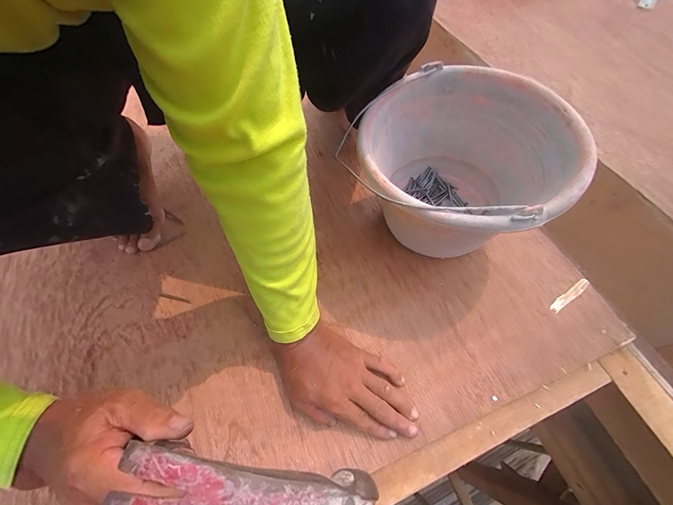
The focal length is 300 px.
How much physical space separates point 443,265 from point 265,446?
325 mm

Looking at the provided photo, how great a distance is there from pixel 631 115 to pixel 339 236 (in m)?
0.640

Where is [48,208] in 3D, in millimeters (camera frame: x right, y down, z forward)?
(-266, -41, 273)

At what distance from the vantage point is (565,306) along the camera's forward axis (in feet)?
1.308

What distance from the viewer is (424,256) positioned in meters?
0.436

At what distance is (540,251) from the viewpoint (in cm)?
43.8

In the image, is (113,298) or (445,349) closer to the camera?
(445,349)

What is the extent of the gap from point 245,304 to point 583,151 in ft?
1.443

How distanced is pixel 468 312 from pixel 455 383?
0.307 feet

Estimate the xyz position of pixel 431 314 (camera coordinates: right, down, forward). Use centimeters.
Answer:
(12.8, 8.4, 40.0)

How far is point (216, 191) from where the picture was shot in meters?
0.238

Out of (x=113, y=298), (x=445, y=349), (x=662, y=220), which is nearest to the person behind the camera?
(x=445, y=349)

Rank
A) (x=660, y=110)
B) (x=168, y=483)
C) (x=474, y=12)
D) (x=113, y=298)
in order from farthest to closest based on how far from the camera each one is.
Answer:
(x=474, y=12) → (x=660, y=110) → (x=113, y=298) → (x=168, y=483)

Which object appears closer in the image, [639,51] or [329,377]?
[329,377]

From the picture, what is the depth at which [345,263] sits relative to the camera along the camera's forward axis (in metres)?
0.445

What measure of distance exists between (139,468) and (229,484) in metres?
0.035

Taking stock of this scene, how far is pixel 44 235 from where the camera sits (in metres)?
0.274

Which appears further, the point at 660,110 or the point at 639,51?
the point at 639,51

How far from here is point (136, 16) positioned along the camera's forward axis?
143 millimetres

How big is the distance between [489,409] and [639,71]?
80.2 cm

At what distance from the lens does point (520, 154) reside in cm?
39.8

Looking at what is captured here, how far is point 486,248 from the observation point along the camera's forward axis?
1.455ft

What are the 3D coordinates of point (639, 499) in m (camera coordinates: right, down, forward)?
(0.436, 0.356, 0.428)
